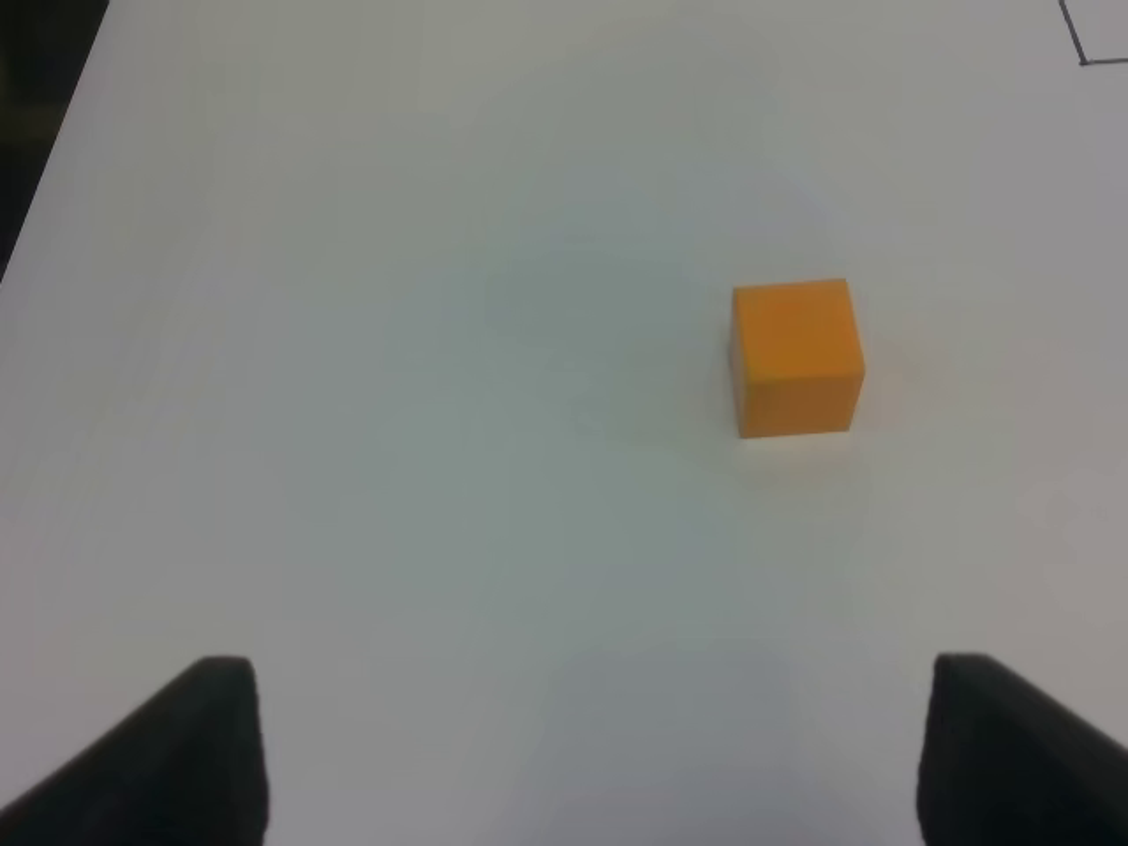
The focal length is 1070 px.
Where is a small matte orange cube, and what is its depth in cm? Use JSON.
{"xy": [797, 348], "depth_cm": 36.4}
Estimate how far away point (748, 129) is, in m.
0.473
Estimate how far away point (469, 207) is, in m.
0.465
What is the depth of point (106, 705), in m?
0.365
